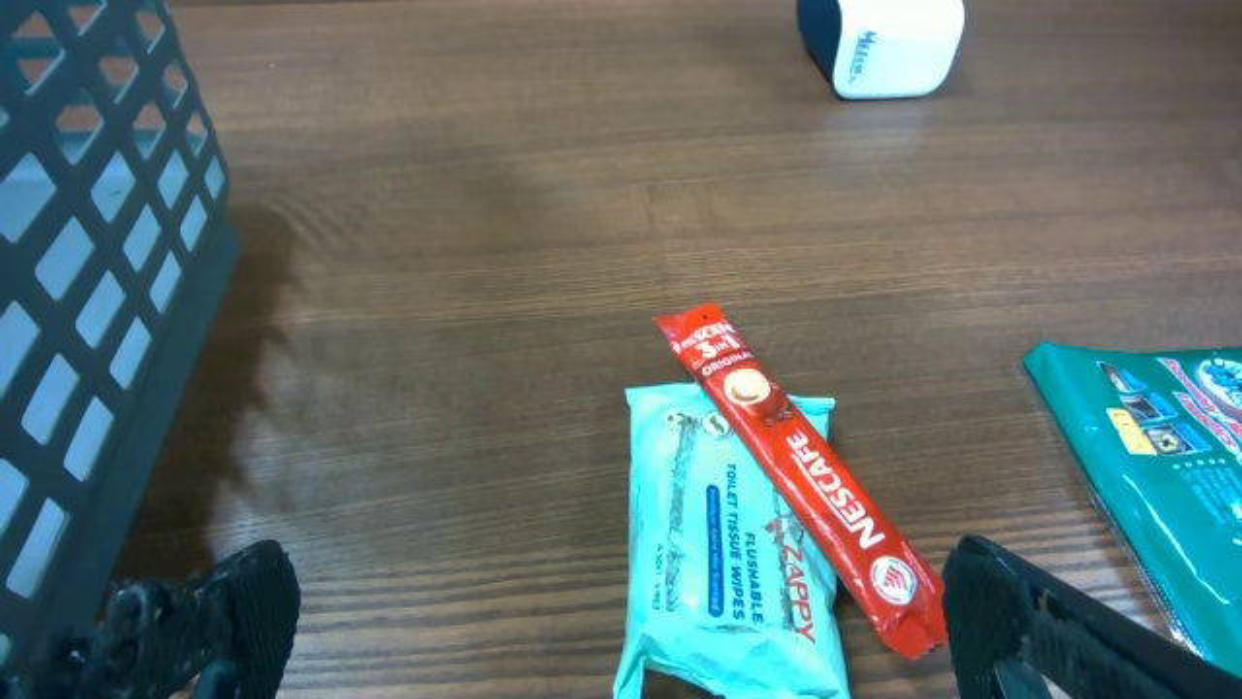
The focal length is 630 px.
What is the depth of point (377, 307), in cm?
31.1
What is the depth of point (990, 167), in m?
0.406
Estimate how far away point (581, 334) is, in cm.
30.5
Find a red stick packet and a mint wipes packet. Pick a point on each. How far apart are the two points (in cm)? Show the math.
Red stick packet: pixel (895, 583), depth ≈ 19.8 cm
Mint wipes packet: pixel (730, 624), depth ≈ 18.9 cm
Difference in the image plane ≈ 5.5 cm
Depth difference = 19.8 - 18.9 = 0.9 cm
Total distance = √(difference in the image plane² + depth difference²) = √(5.5² + 0.9²) = 5.6 cm
